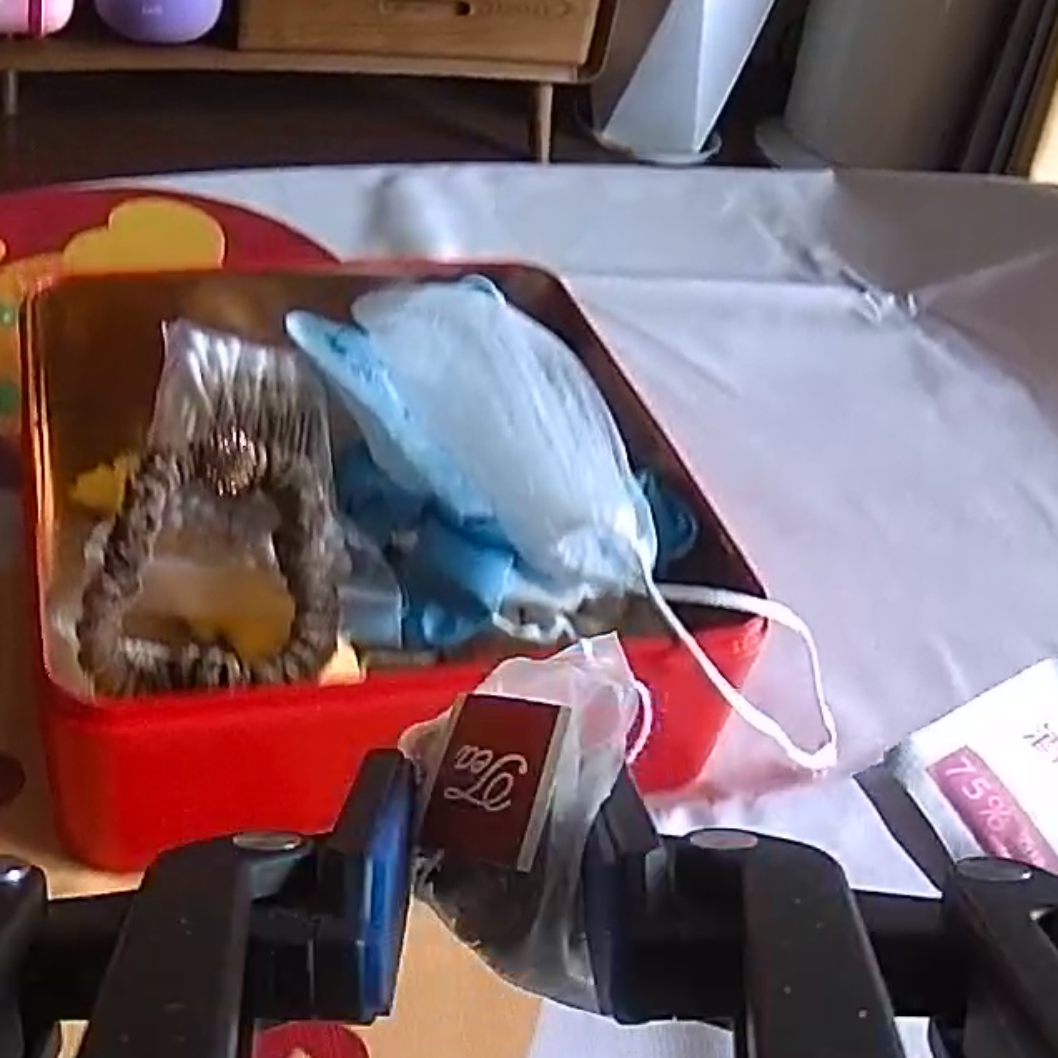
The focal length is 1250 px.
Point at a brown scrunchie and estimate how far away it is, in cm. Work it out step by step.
Position in the image: (232, 466)
Endpoints: (96, 567), (329, 551)
Span in the image = √((329 - 96)² + (567 - 551)²) = 234 px
Actual span ≈ 5.6 cm
Distance from the camera = focal length × actual span / span in the image = 1250 × 5.6 / 234 = 29.9 cm
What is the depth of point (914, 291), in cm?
58.8
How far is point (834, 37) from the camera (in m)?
1.797
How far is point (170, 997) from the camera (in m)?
0.074
